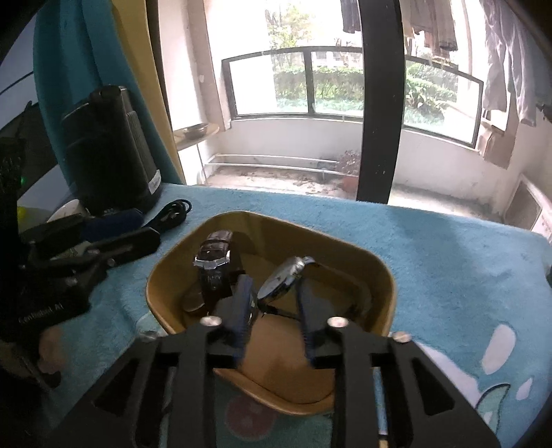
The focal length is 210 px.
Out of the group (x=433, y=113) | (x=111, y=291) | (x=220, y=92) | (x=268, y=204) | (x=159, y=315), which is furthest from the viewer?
(x=220, y=92)

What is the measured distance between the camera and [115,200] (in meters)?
0.252

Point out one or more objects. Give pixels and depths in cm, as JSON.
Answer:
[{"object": "dark leather-strap watch", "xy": [214, 262], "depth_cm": 12.5}, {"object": "white-faced metal watch", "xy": [285, 281], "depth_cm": 11.7}, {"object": "mustard-yellow tray", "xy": [376, 272], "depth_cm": 12.8}]

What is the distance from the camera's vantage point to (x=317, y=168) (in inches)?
67.40

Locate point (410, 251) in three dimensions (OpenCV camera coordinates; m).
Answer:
(0.143, 0.024, 0.188)

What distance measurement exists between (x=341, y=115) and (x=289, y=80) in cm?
51.0

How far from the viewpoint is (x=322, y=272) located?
0.164 m

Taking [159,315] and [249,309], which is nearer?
[249,309]

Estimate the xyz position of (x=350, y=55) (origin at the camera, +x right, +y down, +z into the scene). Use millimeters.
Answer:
(562, -1281, 1105)

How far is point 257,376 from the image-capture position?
12.3 centimetres

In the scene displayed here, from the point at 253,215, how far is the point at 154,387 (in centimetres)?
14.8

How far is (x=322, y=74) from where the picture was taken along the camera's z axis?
129.5cm

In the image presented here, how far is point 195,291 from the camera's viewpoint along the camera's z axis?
17.2 cm

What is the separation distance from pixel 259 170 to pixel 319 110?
767mm

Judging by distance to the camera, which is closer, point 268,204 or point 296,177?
point 268,204

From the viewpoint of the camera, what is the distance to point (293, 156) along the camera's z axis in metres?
1.768

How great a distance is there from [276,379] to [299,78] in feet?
5.965

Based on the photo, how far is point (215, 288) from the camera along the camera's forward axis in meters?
0.126
